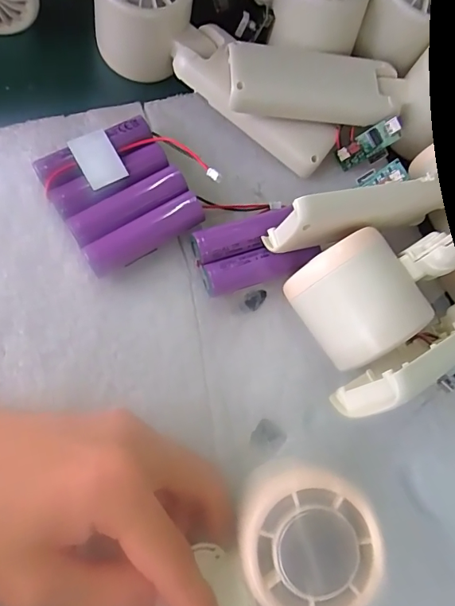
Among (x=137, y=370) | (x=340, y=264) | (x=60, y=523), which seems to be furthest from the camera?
(x=137, y=370)

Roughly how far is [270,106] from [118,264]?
12.2 cm

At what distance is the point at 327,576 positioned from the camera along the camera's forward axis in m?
0.17

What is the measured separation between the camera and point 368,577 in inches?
6.73

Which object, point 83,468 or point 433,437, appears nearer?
point 83,468

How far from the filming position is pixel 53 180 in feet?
0.77

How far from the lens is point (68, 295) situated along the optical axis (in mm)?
238

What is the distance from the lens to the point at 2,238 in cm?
24.1

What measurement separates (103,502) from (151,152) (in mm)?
180

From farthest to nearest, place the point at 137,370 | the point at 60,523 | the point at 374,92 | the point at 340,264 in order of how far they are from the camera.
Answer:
the point at 374,92, the point at 137,370, the point at 340,264, the point at 60,523

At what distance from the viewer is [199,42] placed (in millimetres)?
265

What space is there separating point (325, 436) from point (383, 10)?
25.0 centimetres

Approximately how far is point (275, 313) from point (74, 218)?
0.392ft

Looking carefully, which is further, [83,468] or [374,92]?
[374,92]

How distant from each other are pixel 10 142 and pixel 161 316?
0.13 m

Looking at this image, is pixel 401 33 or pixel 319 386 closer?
pixel 319 386

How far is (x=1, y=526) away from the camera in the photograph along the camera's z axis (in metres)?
0.15

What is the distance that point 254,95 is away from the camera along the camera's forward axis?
0.818ft

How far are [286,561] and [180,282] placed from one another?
0.464ft

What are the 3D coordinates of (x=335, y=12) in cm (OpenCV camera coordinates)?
(6.1, -16.4, 25.4)

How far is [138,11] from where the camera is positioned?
0.24 meters

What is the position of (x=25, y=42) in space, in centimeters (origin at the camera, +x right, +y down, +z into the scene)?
(-16.5, -21.3, 36.9)

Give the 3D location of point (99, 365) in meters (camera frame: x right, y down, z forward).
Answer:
(-0.066, 0.032, 0.230)
